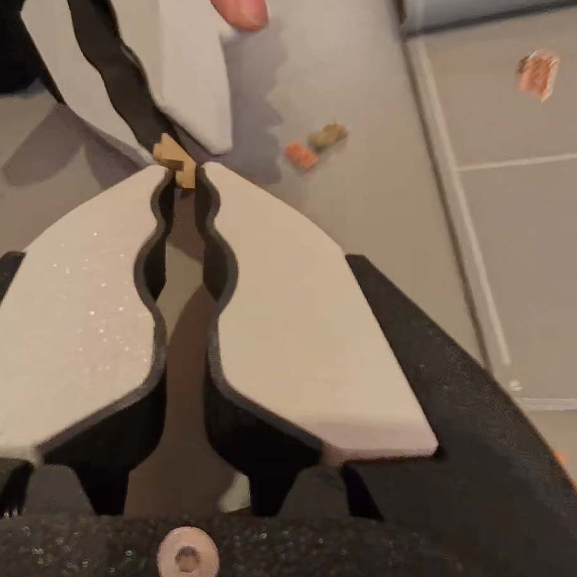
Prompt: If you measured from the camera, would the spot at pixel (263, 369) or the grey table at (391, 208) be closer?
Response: The spot at pixel (263, 369), by the look of it.

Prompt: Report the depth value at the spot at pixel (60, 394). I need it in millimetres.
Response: I'd estimate 68mm.

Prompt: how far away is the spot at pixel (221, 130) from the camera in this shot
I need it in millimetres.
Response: The depth is 139mm.

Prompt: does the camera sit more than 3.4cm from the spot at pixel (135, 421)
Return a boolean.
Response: True

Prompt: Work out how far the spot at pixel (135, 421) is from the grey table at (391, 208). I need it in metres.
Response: Looks like 0.170m.

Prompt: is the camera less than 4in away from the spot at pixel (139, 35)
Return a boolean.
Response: False

